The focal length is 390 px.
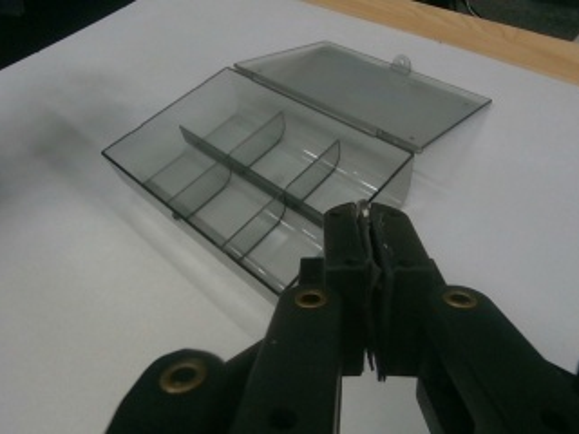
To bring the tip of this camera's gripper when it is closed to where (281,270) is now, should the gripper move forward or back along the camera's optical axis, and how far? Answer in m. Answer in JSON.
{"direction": "forward", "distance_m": 0.143}

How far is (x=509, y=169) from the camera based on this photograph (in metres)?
0.272

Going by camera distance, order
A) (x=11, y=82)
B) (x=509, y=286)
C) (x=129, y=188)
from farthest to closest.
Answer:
(x=11, y=82) > (x=129, y=188) > (x=509, y=286)

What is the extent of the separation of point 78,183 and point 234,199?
14.2cm

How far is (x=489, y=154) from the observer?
28.3 centimetres

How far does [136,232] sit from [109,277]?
0.123 ft

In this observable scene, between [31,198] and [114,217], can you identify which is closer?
[114,217]

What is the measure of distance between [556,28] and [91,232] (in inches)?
68.06

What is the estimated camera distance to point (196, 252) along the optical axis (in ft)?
0.910

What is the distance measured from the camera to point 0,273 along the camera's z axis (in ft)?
0.978

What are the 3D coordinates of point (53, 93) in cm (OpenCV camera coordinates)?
(-24.7, -13.0, 43.3)

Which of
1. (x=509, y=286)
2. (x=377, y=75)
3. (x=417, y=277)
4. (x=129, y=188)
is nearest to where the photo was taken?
(x=417, y=277)

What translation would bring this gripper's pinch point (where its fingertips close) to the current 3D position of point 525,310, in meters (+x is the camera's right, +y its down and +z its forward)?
(0.115, 0.046, 0.100)

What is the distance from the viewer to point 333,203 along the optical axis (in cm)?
28.0

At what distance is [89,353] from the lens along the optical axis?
247 mm

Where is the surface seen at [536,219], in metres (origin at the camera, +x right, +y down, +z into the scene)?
(0.162, 0.002, 0.244)

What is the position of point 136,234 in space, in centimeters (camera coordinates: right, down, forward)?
(-11.1, 1.3, 29.7)

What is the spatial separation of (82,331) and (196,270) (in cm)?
7.8

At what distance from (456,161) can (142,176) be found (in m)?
0.243

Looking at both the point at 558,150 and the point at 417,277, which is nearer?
the point at 417,277

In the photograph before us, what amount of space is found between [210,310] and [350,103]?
210 millimetres

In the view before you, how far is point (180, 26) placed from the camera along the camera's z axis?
481 mm

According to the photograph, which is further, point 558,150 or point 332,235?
point 558,150

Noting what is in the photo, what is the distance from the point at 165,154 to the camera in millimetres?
328

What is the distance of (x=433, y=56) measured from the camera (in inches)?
14.40

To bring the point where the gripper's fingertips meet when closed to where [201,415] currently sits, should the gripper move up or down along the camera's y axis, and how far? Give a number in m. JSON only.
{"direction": "down", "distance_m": 0.020}

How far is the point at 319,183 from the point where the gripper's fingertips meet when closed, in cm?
18.3
